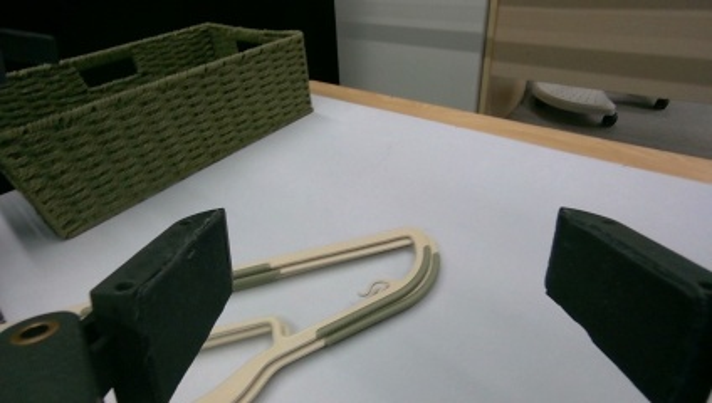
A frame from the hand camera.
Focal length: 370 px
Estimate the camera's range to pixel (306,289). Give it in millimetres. around 299 mm
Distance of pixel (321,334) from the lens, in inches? around 10 in
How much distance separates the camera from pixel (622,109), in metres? around 1.80 m
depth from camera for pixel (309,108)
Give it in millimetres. around 586 mm
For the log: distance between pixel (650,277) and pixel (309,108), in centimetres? around 56 cm
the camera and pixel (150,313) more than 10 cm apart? no
